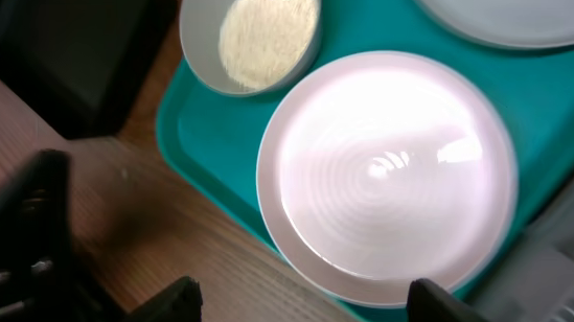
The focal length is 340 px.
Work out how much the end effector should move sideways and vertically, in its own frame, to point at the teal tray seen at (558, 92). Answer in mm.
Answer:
Right 170 millimetres, then up 26 millimetres.
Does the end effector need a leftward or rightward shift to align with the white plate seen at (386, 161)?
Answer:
Right.
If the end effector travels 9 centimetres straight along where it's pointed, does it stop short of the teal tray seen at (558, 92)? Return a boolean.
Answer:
True
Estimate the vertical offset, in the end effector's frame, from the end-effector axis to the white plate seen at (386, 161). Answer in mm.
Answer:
Down 31 millimetres.
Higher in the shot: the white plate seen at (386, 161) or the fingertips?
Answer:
The white plate seen at (386, 161).
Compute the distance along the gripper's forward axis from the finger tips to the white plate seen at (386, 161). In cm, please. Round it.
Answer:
~17 centimetres.
